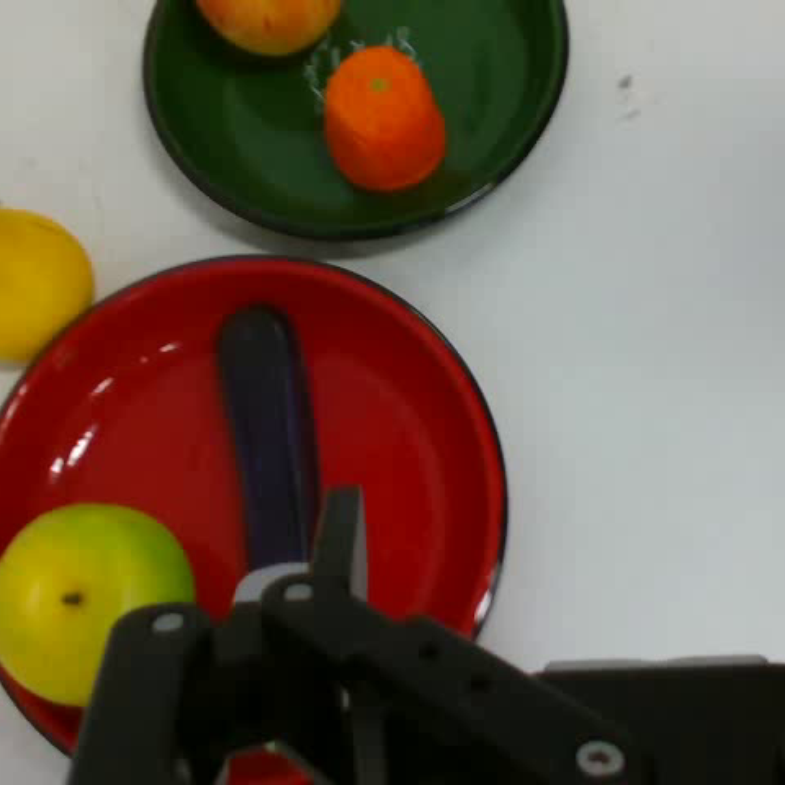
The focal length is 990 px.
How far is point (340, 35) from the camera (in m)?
0.528
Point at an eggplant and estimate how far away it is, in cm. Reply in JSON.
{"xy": [267, 435], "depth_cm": 44.4}
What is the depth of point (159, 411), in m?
0.477
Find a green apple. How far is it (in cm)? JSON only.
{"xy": [84, 596], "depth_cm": 39.3}
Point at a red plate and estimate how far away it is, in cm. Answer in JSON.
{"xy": [386, 424], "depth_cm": 46.7}
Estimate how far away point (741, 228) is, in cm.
48.9
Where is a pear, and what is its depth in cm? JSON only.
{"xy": [2, 278], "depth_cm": 45.0}
